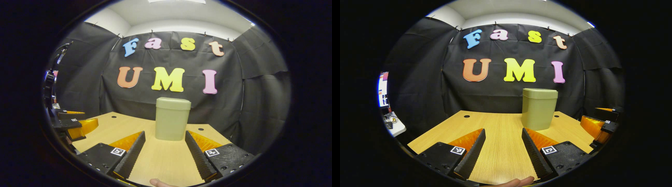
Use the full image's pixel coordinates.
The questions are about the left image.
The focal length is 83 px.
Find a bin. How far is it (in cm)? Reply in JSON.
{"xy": [172, 118], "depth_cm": 44.4}
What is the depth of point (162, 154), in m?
0.33
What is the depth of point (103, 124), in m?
0.49
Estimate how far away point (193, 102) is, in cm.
83.6
